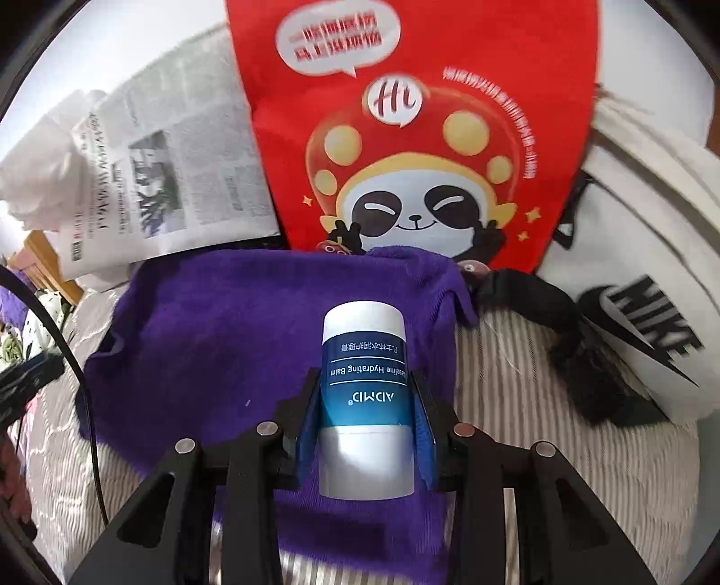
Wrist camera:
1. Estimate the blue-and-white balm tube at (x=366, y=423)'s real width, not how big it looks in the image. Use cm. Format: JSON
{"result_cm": 3.2}
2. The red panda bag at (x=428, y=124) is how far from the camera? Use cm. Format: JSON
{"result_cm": 13.9}
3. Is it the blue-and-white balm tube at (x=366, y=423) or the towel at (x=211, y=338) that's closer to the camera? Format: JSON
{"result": "blue-and-white balm tube"}
